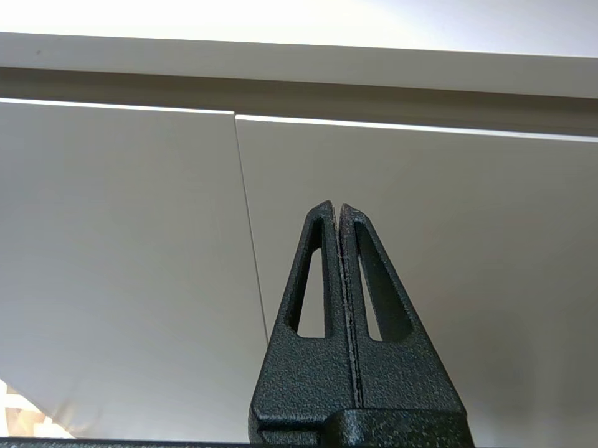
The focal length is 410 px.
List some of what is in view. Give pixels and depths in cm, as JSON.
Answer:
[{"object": "cabinet doors", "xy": [403, 249], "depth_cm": 35.1}]

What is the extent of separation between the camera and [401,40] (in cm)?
24.7

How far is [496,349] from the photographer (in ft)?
1.450

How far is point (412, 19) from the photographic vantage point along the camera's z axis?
0.262m

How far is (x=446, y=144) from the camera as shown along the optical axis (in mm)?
277

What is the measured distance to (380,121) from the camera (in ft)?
0.914

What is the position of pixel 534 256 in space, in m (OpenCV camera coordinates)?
(0.199, 0.028, 0.336)

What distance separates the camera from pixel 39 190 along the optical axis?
37.1cm

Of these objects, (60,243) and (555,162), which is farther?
(60,243)

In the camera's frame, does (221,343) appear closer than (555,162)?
No

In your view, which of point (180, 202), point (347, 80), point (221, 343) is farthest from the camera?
point (221, 343)

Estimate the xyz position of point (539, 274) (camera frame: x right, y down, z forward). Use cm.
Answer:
(21.1, 4.4, 35.0)

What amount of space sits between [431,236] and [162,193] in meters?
0.232

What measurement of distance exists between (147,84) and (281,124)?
9.9 cm

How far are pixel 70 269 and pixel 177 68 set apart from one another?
0.299 metres

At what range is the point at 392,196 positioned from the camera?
0.313 metres

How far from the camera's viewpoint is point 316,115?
11.13 inches

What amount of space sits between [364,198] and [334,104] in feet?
0.256
